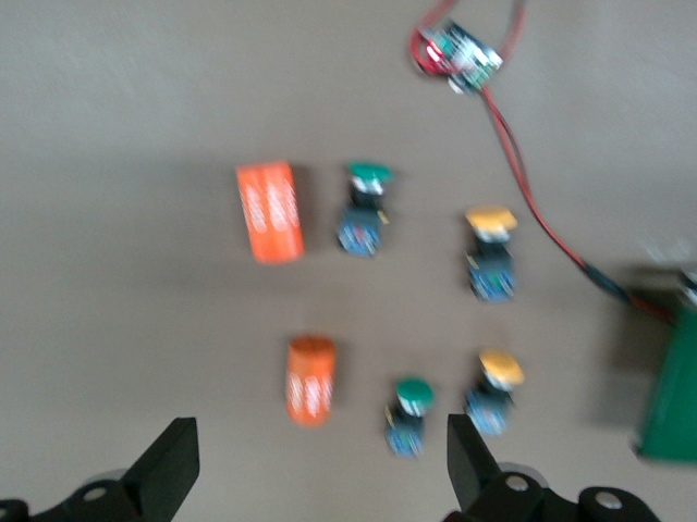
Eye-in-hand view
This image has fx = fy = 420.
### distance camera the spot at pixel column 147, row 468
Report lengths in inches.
Roughly 4.5 in

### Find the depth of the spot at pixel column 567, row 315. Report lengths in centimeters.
Roughly 41.4 cm

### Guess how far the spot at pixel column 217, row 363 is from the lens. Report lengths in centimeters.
Roughly 45.6 cm

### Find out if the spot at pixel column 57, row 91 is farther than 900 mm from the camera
No

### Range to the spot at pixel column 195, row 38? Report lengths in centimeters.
Roughly 35.4 cm

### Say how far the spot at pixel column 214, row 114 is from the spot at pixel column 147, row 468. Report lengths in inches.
Roughly 12.9 in

